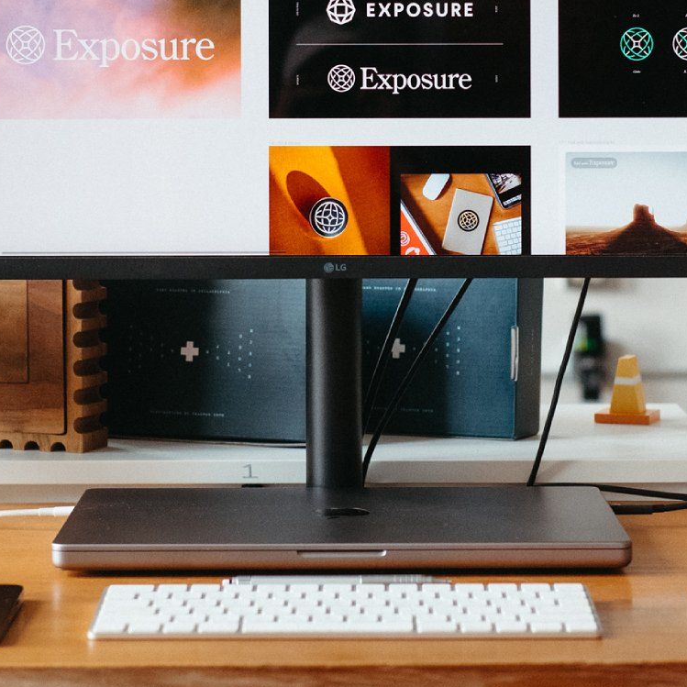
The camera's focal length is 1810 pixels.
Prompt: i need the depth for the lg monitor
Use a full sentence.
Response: The lg monitor lies at roughly 46.9 in from the camera.

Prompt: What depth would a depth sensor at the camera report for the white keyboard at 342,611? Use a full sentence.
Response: The white keyboard at 342,611 is at a depth of 40.4 in.

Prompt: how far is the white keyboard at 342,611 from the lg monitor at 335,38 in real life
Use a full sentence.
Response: Taking depth into account, the lg monitor at 335,38 and the white keyboard at 342,611 are 14.7 in apart.

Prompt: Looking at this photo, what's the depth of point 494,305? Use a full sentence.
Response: Point 494,305 has a depth from the camera of 52.1 in.

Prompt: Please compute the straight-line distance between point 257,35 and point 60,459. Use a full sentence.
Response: Taking depth into account, point 257,35 and point 60,459 are 13.5 in apart.

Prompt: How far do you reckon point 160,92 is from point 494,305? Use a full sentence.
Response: The distance from point 160,92 to point 494,305 is 12.1 in.

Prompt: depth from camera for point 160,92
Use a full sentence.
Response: Point 160,92 is at a depth of 47.0 in.

